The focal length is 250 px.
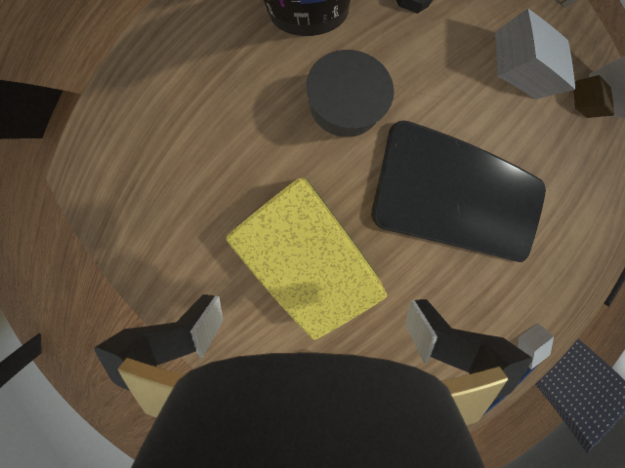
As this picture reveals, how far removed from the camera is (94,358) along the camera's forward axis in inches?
47.25

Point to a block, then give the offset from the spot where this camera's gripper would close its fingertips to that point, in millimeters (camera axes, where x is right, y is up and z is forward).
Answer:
(521, 63), offset (144, 151, -2)

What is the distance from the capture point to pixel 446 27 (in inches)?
4.79

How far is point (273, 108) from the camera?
0.479 ft

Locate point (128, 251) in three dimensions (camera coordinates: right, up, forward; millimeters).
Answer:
(-162, -15, 176)

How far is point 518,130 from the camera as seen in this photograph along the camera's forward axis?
5.40 inches

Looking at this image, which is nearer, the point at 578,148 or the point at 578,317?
the point at 578,148

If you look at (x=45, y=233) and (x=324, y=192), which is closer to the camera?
(x=324, y=192)

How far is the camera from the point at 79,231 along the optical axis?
0.175 meters

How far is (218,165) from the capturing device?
0.512 ft

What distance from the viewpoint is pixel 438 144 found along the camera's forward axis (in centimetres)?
13.8

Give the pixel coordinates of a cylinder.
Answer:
(349,92)

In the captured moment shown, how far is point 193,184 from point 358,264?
12.5 cm

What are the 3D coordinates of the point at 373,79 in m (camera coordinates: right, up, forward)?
(0.032, 0.082, 0.110)

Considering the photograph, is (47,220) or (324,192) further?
(47,220)

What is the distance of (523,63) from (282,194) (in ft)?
0.622

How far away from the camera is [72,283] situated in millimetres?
1038

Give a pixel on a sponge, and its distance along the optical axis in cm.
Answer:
(307, 260), 13.7 cm

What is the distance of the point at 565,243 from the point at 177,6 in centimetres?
42.5

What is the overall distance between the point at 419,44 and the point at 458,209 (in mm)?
123

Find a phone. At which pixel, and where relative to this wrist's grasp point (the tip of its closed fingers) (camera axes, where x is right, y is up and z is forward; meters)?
(456, 194), offset (0.096, 0.060, 0.047)
